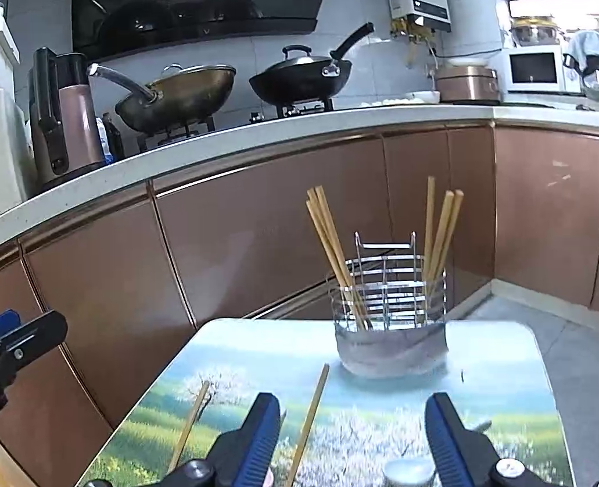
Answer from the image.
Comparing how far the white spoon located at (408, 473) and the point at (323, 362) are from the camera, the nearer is the white spoon located at (408, 473).
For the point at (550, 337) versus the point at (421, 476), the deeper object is the point at (550, 337).
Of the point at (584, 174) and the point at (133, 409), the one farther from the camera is the point at (584, 174).
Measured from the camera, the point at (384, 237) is 92.1 centimeters away.
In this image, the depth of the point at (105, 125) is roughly 91.7 centimeters.
